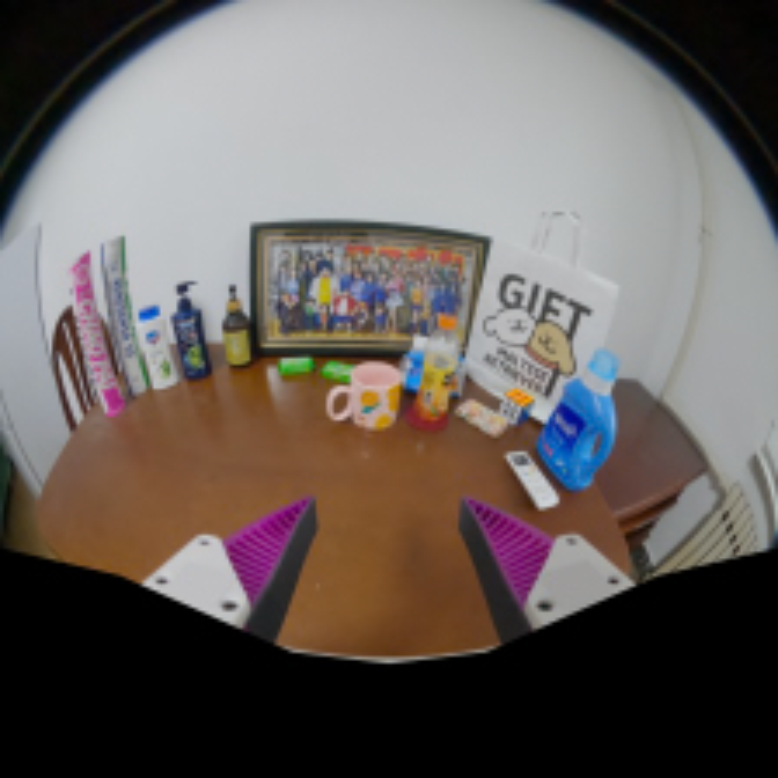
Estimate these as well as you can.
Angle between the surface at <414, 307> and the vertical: 11 degrees
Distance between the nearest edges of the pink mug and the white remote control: 22.3 centimetres
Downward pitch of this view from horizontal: 34 degrees
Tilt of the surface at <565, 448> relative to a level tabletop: 88 degrees
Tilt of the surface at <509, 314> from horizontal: 86 degrees
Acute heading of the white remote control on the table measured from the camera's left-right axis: 81 degrees
